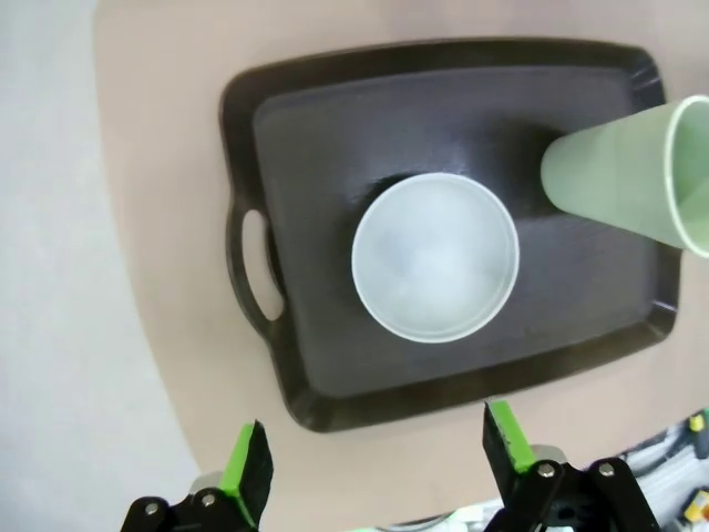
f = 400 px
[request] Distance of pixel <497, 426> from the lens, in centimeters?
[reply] Around 11.3 cm.
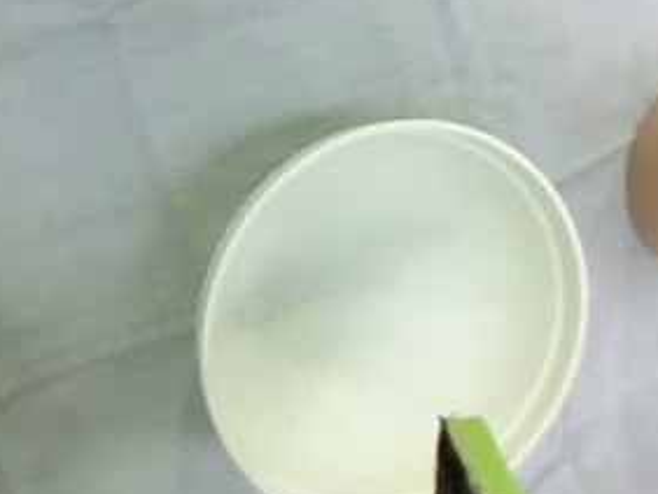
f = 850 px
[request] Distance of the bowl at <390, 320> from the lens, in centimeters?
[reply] Around 25.3 cm.
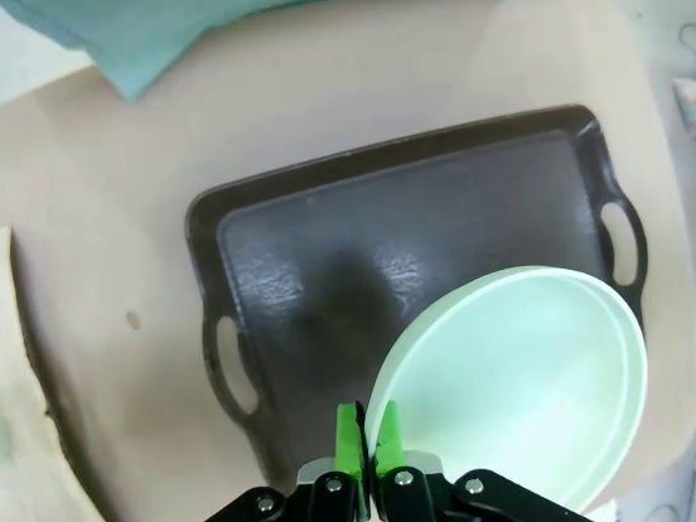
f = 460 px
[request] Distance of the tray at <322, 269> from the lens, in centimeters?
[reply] Around 37.7 cm.
